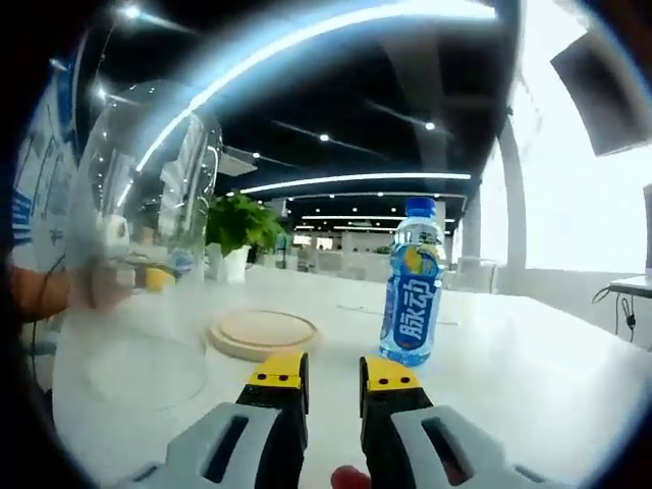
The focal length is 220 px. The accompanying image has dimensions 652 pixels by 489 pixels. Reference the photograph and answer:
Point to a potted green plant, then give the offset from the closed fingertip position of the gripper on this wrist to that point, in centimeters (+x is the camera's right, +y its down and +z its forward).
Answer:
[239, 229], offset (-30.6, -12.1, 49.7)

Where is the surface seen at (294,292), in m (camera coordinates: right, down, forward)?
(-0.123, 0.131, 0.656)

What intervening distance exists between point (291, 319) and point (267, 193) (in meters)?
4.95

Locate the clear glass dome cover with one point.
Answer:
(143, 234)

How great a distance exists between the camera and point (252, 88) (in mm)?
2031

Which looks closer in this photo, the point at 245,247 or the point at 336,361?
the point at 336,361

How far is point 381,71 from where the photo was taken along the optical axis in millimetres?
1766

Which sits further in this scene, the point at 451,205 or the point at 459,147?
the point at 451,205

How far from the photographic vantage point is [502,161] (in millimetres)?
2105

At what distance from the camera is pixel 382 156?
11.468 ft

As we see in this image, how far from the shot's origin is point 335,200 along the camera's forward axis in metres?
4.68

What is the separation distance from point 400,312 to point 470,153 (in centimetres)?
391.5

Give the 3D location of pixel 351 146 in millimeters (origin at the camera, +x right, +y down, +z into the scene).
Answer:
(293, -1759, 3309)

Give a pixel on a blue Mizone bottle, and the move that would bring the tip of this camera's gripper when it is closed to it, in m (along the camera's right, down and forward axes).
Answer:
(414,294), offset (0.078, -0.006, 0.099)

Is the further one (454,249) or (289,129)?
(454,249)

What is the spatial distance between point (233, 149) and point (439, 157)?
12.305 ft

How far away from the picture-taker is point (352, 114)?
2.57m

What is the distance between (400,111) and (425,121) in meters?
0.41

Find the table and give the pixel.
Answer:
(529, 367)

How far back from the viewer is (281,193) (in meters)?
4.77

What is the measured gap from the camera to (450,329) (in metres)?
0.36
